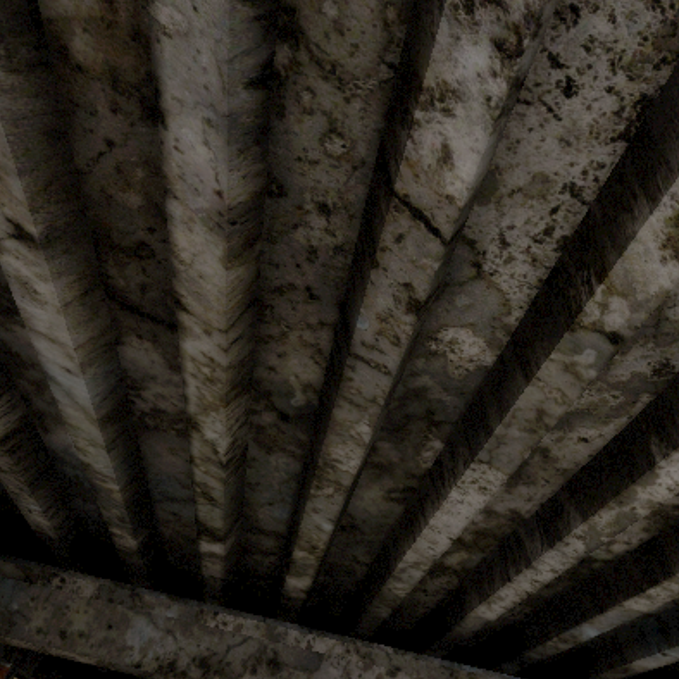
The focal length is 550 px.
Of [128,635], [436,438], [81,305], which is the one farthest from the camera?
[128,635]

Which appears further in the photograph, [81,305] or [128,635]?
[128,635]

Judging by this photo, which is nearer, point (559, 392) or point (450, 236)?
point (450, 236)

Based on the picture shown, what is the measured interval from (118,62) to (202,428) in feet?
3.98

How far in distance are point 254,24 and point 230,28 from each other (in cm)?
8

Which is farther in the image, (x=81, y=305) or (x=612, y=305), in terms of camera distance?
(x=81, y=305)

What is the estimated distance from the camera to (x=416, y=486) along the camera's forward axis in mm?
2413

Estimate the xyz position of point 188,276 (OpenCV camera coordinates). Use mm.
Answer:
(-415, -163, 1524)

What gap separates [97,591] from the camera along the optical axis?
310 centimetres

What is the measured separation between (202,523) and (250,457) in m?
0.53

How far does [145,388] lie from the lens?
2222 mm

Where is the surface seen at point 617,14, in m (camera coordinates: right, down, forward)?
(0.51, -0.59, 1.12)

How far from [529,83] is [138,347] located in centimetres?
151

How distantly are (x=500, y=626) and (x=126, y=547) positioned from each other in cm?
246

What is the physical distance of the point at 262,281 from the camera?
1717 mm

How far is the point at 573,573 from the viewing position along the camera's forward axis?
2757mm

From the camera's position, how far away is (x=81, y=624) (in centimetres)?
304

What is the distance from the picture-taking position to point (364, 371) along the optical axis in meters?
1.68

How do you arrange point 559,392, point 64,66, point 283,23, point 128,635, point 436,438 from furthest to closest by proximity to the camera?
point 128,635 → point 436,438 → point 559,392 → point 64,66 → point 283,23

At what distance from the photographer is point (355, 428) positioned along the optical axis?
1893mm

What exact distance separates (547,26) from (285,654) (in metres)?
3.23

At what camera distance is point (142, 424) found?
2.43 m

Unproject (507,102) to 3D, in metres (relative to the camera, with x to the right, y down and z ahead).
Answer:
(0.32, -0.45, 1.14)
